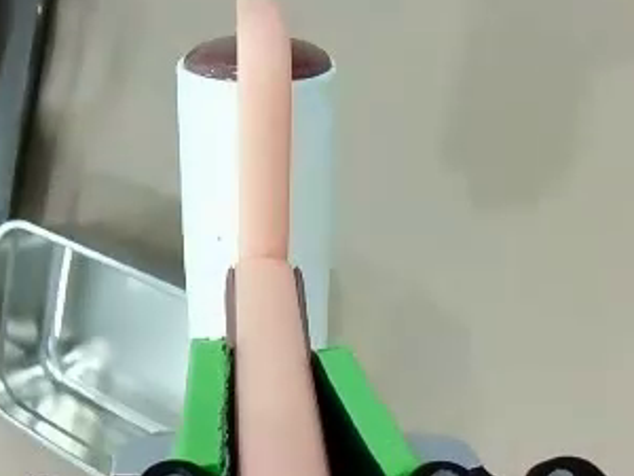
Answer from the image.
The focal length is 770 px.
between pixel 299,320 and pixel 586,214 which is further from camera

pixel 586,214

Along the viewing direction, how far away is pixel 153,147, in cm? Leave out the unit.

42.4

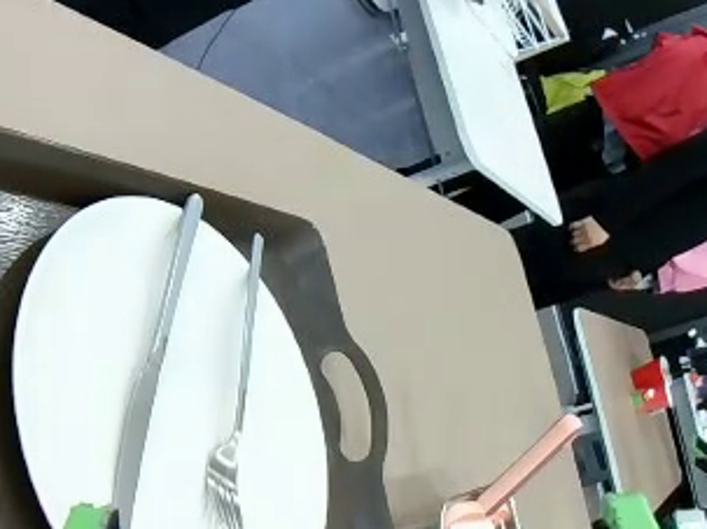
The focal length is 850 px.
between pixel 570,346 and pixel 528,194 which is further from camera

pixel 570,346

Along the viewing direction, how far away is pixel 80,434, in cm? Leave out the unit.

38.7

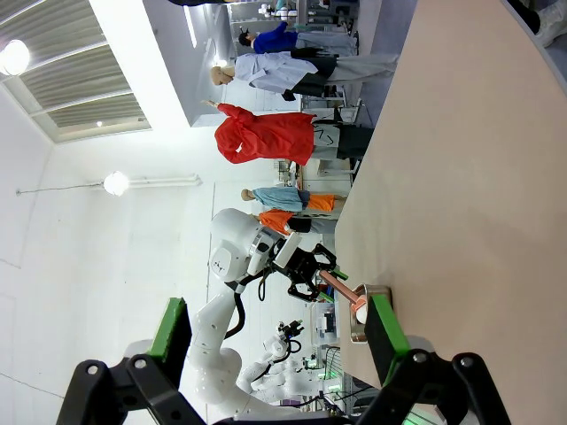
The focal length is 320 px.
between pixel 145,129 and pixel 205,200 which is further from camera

pixel 205,200

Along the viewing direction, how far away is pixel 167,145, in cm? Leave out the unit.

468.7

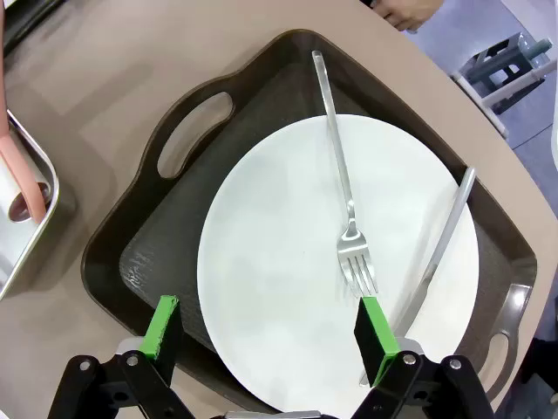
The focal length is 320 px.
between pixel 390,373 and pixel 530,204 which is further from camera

pixel 530,204

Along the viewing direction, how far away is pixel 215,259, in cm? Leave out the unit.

22.1

